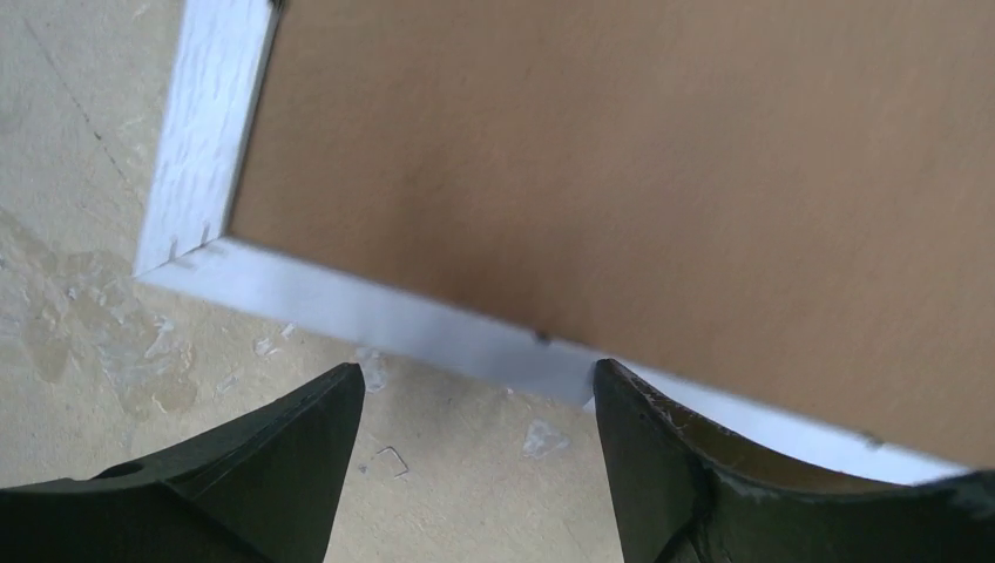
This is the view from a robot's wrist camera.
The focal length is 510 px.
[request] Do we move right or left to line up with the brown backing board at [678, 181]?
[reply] Right.
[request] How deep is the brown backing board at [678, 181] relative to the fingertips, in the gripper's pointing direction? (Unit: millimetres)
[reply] 46 millimetres.
